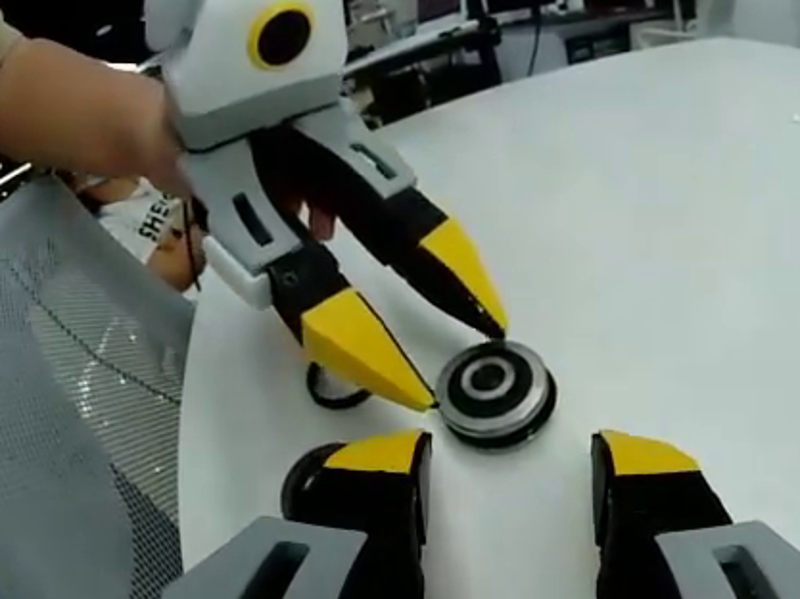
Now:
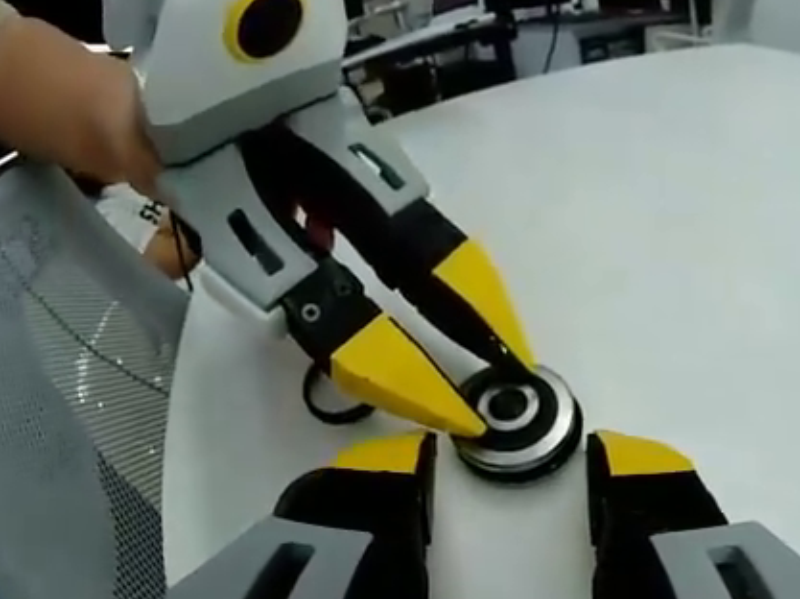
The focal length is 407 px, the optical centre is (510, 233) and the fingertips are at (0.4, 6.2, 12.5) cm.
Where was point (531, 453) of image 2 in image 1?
[508, 419]
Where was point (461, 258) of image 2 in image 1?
[444, 233]
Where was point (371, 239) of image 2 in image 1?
[366, 221]
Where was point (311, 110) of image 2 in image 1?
[316, 115]
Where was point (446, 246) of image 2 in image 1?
[431, 223]
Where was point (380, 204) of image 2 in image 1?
[376, 190]
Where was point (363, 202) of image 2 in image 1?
[362, 189]
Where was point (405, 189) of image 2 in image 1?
[397, 179]
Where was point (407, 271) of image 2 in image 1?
[397, 246]
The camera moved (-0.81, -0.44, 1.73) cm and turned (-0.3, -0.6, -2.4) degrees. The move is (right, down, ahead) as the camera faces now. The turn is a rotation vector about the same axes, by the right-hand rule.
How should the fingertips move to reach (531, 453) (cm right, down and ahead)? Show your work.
In image 1: (508, 419)
Lens distortion: too large to triangulate
Estimated depth ~ 10.8 cm
Right of the camera ~ 0.6 cm
Down from the camera ~ 6.5 cm
Offset = (right, down, depth) - fingertips = (0.6, 6.5, 10.8) - (0.4, 6.2, 12.5) = (0.2, 0.3, -1.7) cm
Would closing now pinch that exact spot? yes
